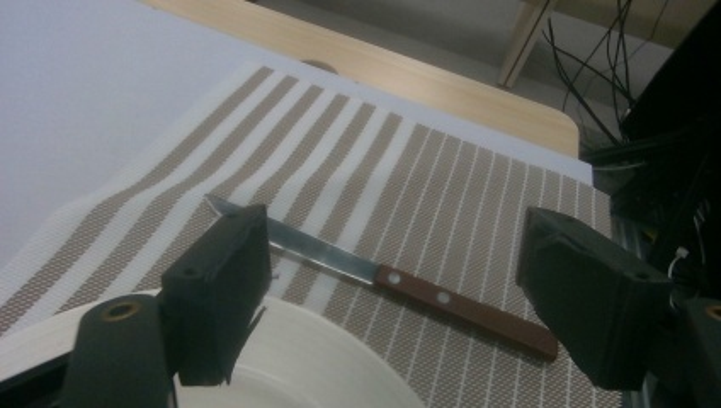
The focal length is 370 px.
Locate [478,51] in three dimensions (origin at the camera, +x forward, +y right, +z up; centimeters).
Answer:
(176.1, 56.8, 72.7)

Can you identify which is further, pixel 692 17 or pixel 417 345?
pixel 692 17

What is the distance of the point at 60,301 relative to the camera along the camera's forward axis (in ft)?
0.576

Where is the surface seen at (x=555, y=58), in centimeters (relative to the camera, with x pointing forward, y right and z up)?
(179.4, 95.4, 71.0)

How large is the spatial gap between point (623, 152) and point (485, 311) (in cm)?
106.5

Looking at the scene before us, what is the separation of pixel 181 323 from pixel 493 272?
0.190 meters

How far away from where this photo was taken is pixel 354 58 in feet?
1.136

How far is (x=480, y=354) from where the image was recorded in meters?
0.188

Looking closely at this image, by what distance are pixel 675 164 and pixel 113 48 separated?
1.215m

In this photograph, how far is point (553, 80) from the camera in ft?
5.492

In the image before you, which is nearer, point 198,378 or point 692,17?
point 198,378

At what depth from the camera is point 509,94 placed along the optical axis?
35.4 centimetres

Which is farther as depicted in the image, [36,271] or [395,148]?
[395,148]

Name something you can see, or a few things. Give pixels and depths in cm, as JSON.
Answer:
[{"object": "knife", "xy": [383, 276], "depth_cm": 20.2}, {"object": "woven placemat", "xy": [408, 179], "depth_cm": 25.3}]

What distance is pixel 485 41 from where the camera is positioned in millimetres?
1834

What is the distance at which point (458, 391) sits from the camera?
176mm

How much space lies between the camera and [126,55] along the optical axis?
294 millimetres

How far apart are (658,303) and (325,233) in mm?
171
